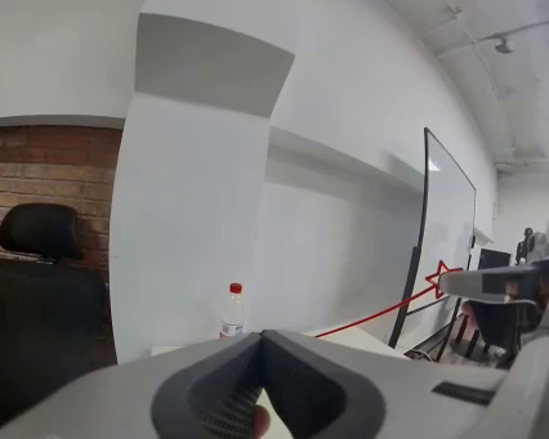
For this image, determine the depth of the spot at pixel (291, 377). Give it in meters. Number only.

0.073

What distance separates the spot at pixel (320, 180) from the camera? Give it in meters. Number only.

0.875

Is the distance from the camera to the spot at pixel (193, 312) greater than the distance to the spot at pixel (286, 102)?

no

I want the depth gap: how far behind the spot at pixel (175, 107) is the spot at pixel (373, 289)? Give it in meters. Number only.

0.647

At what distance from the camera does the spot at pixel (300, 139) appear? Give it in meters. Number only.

0.677

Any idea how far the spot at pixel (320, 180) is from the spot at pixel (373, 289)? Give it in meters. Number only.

0.740

